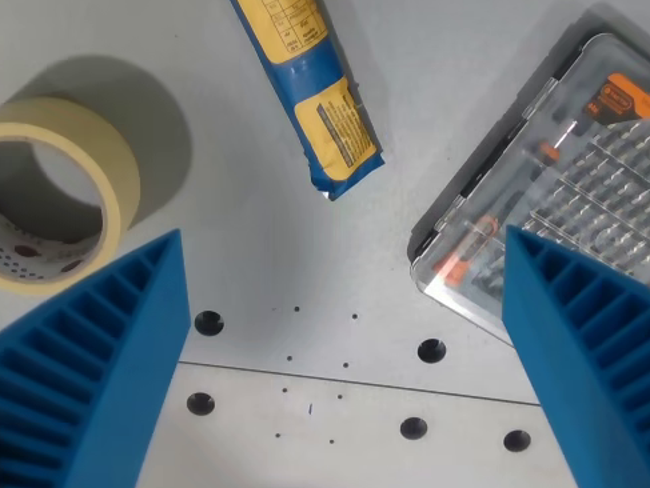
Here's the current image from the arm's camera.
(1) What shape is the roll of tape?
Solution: A ring with a hollow centre
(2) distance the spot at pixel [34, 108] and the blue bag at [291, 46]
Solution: 13.7 cm.
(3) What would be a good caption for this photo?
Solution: A few workshop items lie on a pale grey surface between two blue gripper fingers.
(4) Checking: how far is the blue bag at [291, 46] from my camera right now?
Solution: 39.9 cm.
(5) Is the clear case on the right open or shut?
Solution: Shut
